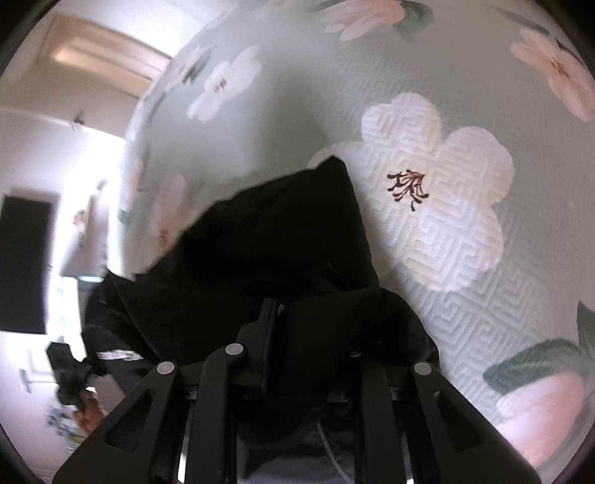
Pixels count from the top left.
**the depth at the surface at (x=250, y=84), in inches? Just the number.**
11.3

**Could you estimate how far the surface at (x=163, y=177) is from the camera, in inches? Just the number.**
15.4

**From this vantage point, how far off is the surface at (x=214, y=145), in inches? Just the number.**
12.2

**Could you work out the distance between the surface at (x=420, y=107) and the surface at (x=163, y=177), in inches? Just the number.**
17.8

